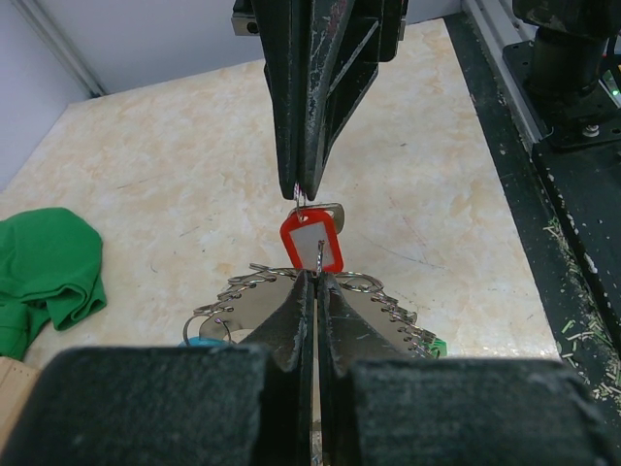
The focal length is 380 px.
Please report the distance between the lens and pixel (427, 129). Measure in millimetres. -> 432 mm
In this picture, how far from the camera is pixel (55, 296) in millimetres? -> 382 mm
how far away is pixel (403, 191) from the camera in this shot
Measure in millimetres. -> 384 mm
